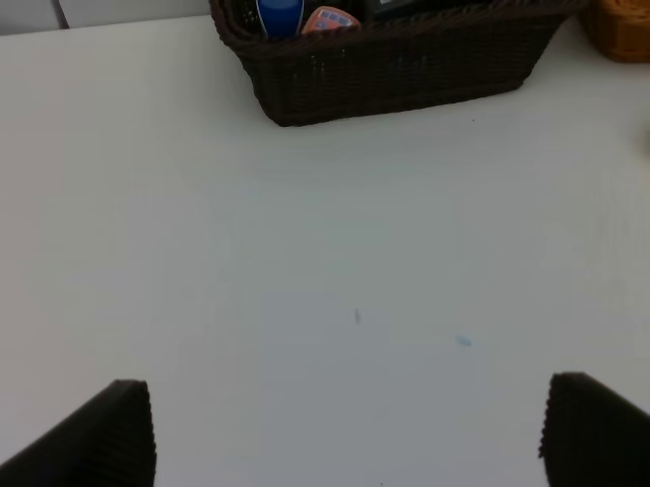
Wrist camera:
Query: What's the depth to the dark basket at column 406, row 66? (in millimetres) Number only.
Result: 462
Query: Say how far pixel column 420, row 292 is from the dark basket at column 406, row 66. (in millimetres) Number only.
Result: 173
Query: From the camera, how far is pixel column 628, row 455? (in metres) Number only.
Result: 0.093
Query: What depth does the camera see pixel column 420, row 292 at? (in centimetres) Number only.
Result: 41.1
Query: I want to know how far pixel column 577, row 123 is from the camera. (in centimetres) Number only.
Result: 50.5
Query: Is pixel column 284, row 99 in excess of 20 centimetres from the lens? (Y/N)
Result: Y
